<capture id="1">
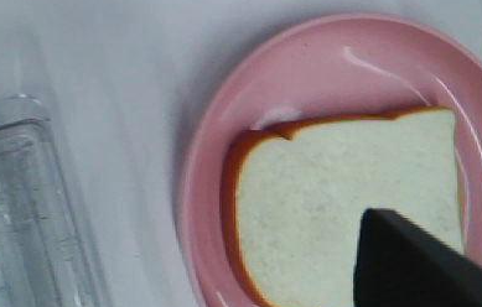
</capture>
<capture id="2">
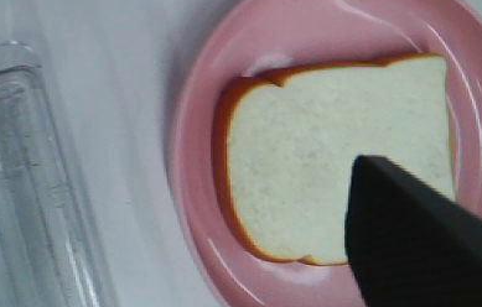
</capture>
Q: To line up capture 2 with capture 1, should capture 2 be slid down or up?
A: down
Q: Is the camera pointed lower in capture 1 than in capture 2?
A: no
